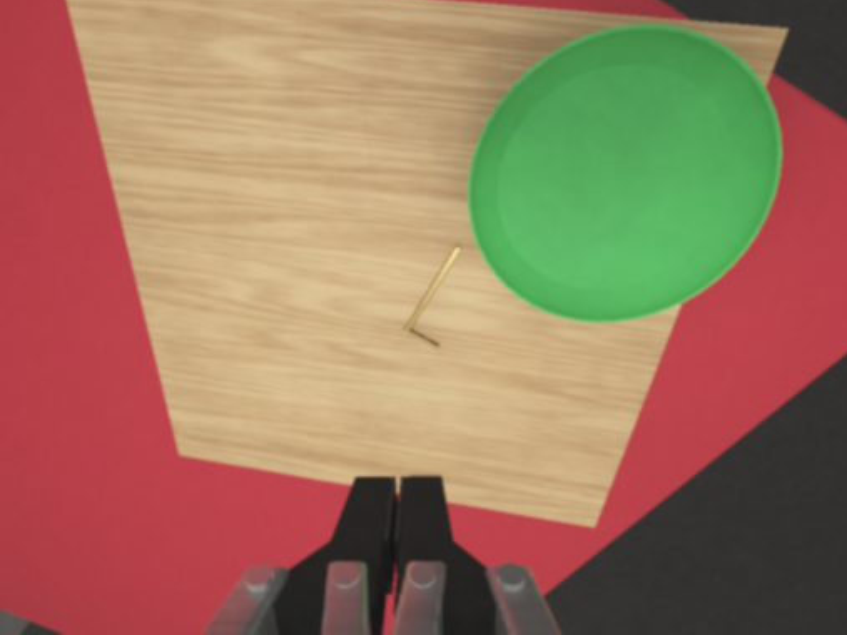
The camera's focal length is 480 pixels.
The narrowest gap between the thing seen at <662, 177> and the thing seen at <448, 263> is 16 mm.
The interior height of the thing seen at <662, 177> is 12 mm.
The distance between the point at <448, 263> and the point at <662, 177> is 117 mm.
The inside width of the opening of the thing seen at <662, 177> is 138 mm.
